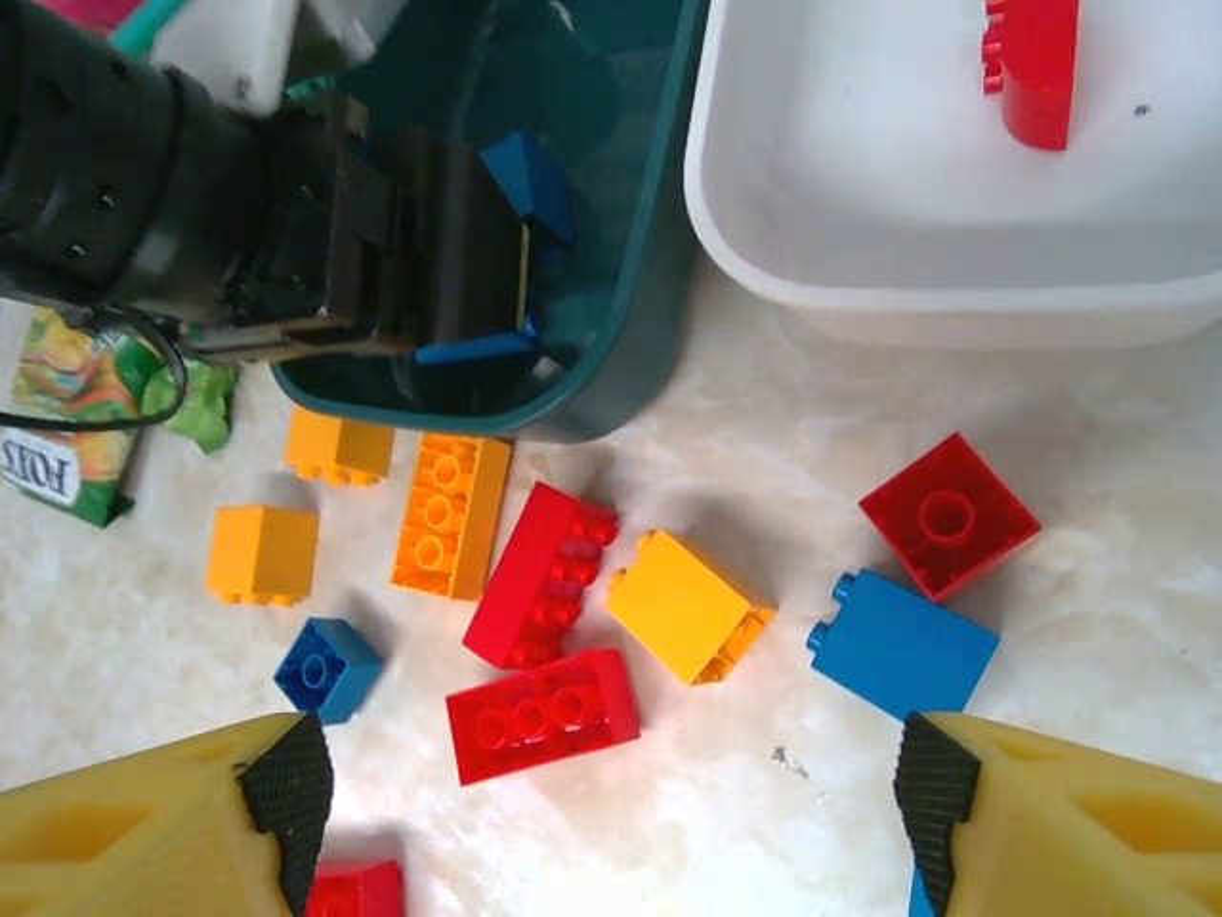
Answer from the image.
**If the photo were flipped vertically, which side would the white plastic tray at (x=863, y=190) be on, right or left?**
right

**If you scanned the image starting at its right edge, which would you reach last, the blue brick at (x=905, y=654) or the yellow brick at (x=697, y=621)?**
the yellow brick

**Where should a robot be, right or left of the blue brick at (x=905, y=654), to pull it away from the side edge of the picture it's nearest?**
left

